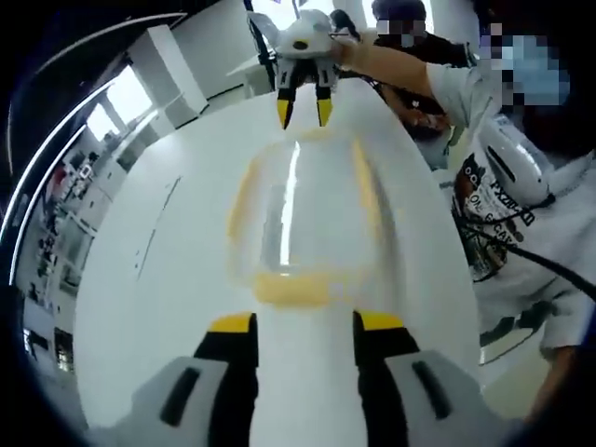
From where the camera sits, does the surface at (231, 326) lie nearer than the surface at (158, 208)? Write 1 for yes and 0 for no.
Answer: 1
Between the surface at (376, 260) and the surface at (209, 248), which is at greater depth?
Answer: The surface at (209, 248).
Does the surface at (238, 274) appear closer to the camera than the surface at (329, 171) in this picture? Write 1 for yes and 0 for no.
Answer: 1
How far is the surface at (231, 326) located from the surface at (209, 248)? No need to be exact.
Answer: 231 millimeters.
Roughly how far is the surface at (329, 171) from the surface at (262, 169) in the actual scene? No need to be exact.
Answer: 131 millimeters.
What is the depth value of the surface at (262, 169)? No need to be exact.
Answer: 361 millimeters.
How far from the surface at (158, 208) is the surface at (238, 274)? No need to be exact.
Answer: 333 millimeters.
